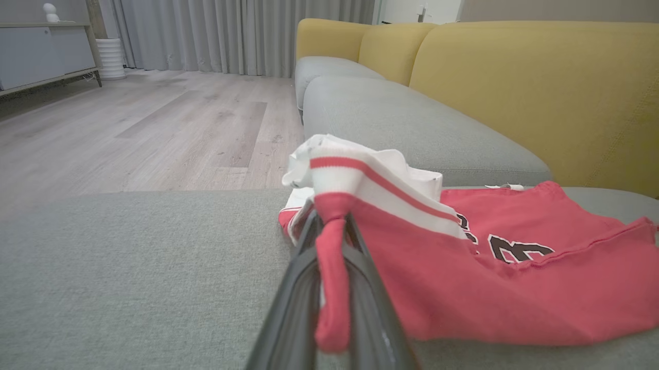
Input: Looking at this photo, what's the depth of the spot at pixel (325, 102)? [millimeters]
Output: The spot at pixel (325, 102) sits about 889 millimeters away.
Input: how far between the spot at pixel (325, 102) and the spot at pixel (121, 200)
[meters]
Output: Best guess: 0.723 meters.
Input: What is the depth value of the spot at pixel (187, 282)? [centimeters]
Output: Its depth is about 19.1 centimeters.
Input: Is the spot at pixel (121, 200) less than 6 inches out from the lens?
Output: No
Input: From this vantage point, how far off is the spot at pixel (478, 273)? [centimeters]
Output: 14.1 centimeters.
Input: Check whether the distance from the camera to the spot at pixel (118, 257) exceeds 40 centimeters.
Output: No
